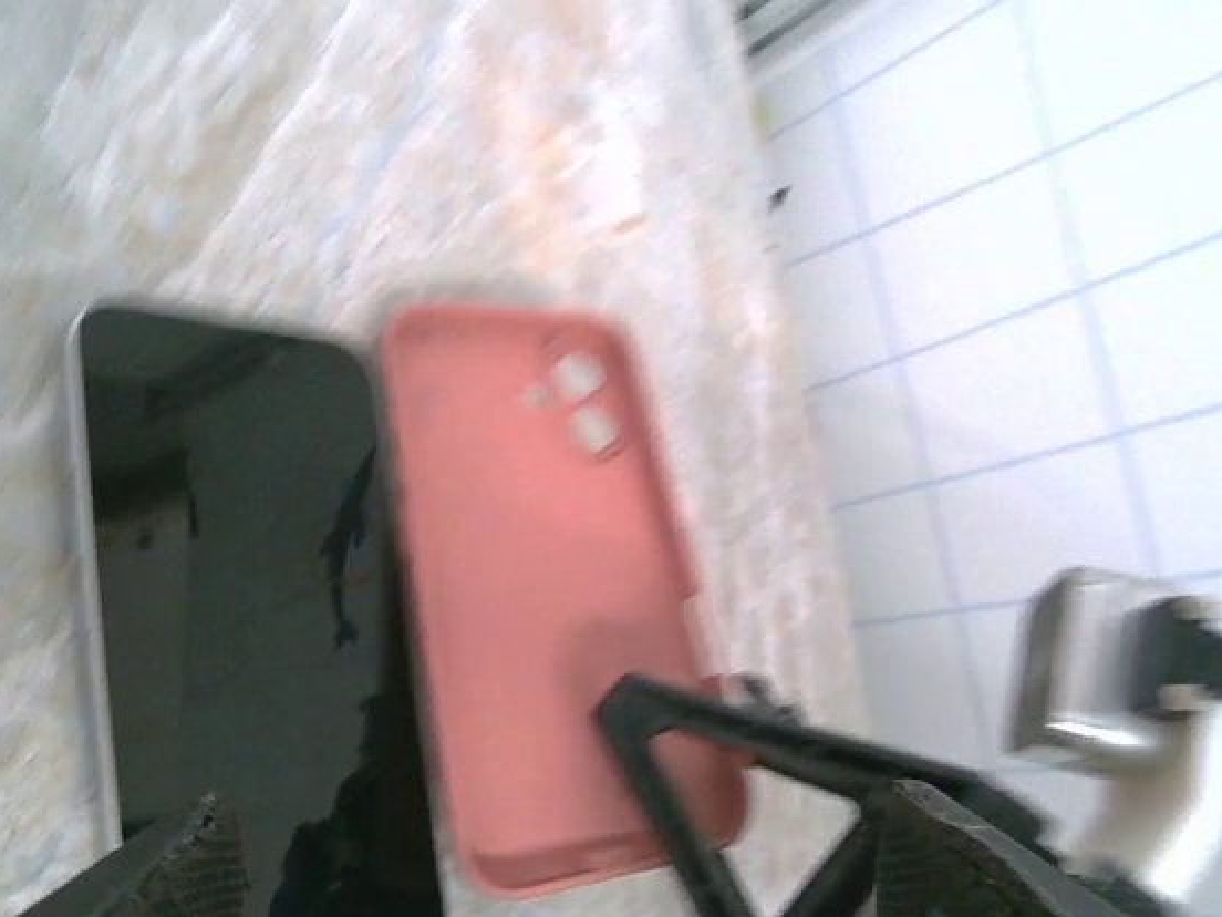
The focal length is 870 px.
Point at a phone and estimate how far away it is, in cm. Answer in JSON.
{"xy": [255, 685], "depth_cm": 17.4}
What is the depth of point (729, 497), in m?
0.345
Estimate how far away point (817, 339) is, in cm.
49.6
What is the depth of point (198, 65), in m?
0.210
